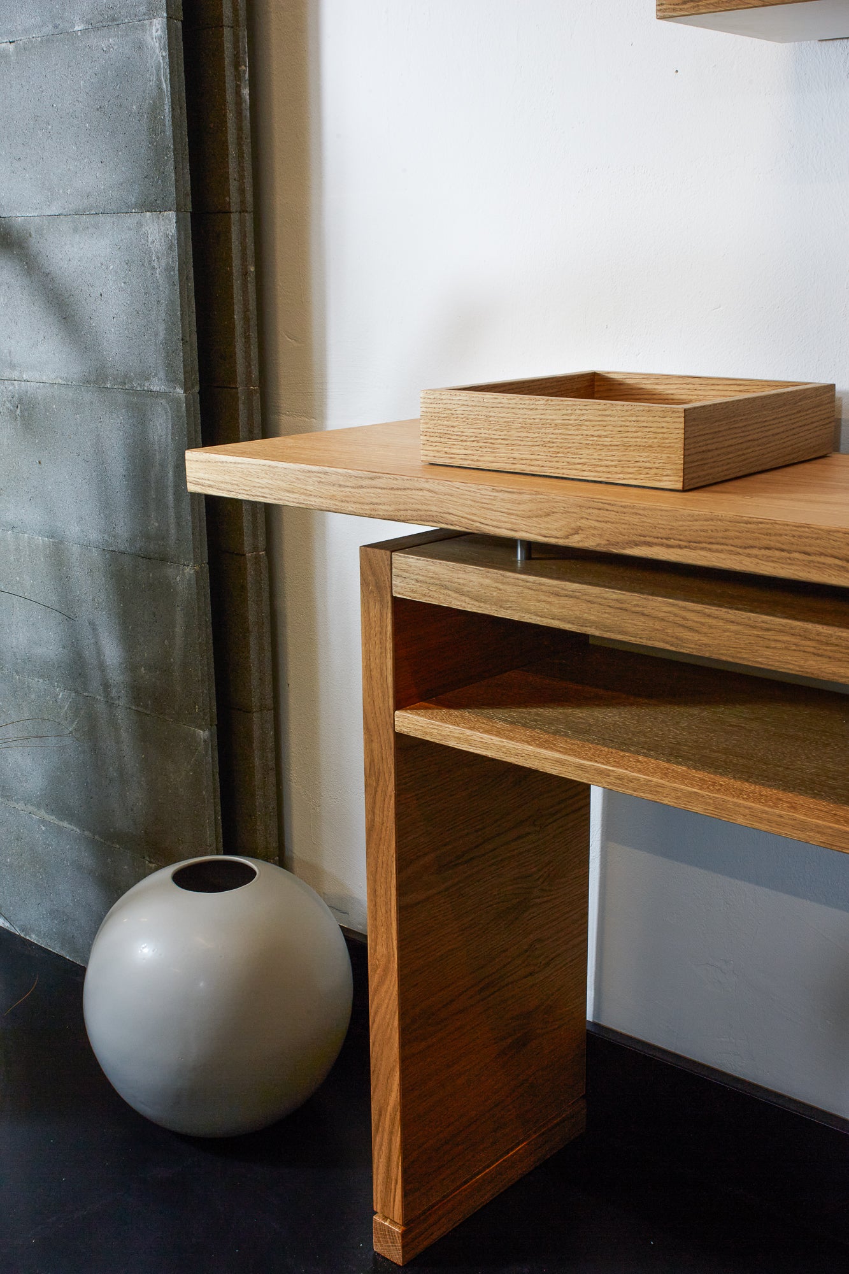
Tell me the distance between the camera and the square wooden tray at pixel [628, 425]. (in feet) 5.0 feet
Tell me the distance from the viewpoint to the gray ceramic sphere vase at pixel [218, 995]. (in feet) 6.5 feet
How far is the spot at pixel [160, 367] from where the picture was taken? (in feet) 7.2 feet
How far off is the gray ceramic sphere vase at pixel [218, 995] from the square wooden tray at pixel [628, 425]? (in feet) 2.7 feet
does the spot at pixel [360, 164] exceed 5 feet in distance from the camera Yes
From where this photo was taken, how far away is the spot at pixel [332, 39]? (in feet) 7.0 feet
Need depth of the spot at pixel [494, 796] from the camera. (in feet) 6.2 feet
